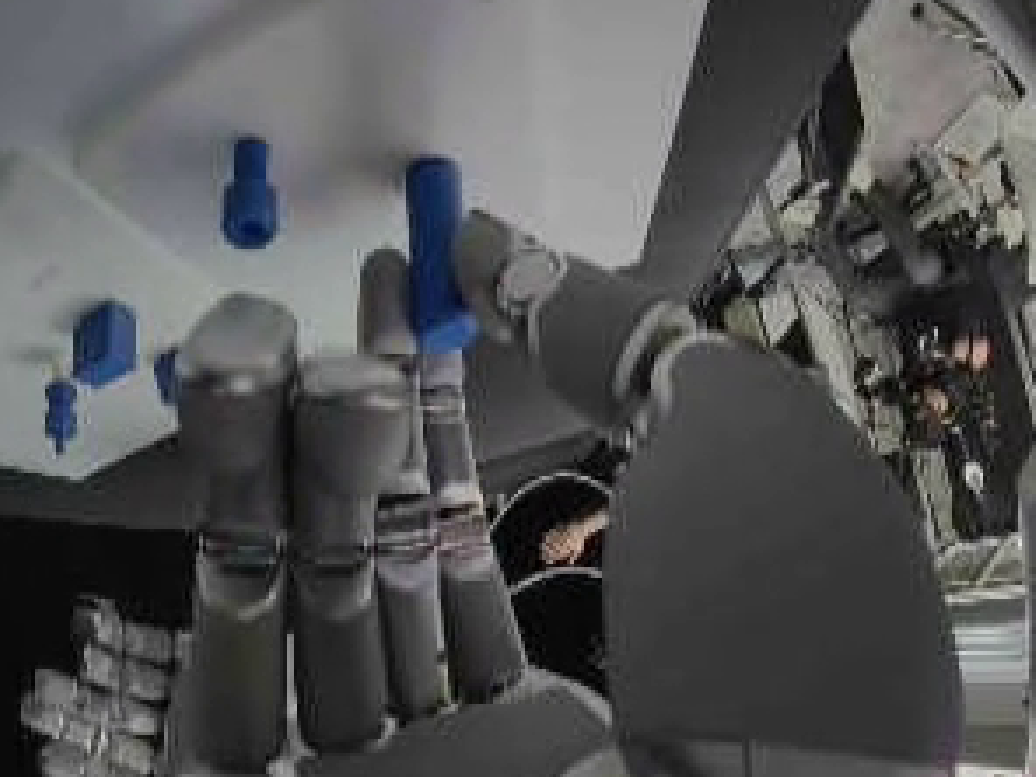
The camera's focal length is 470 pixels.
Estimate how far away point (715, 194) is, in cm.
18.5
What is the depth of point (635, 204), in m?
0.175
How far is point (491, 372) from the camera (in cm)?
31.4
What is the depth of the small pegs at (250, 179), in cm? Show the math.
Actual size ≈ 2.1 cm
Edge pixels: (250, 138), (250, 250)
Apparent size = 250 - 138 = 112 px
Depth = focal length × actual size / apparent size = 470 × 2.1 / 112 = 8.8 cm
